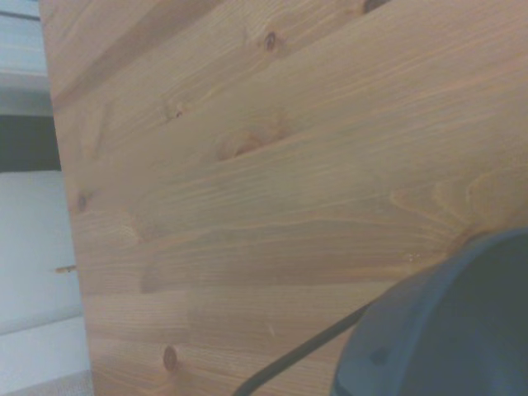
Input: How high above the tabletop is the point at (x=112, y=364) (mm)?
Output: 0 millimetres
